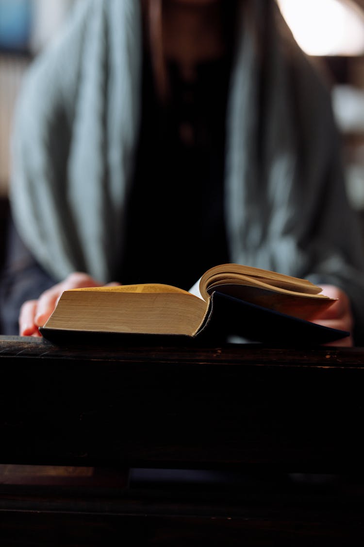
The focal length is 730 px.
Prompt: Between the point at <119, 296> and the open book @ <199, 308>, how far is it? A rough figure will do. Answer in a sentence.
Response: The open book @ <199, 308> and the point at <119, 296> sit about 70 millimeters from each other.

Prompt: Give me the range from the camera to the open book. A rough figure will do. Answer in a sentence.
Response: In camera coordinates, the open book has a depth of 637 millimeters.

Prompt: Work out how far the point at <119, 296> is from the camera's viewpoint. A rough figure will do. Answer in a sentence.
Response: The point at <119, 296> lies at roughly 635 millimeters from the camera.

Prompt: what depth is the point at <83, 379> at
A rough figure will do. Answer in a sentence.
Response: The distance from the camera to the point at <83, 379> is 612 millimeters.

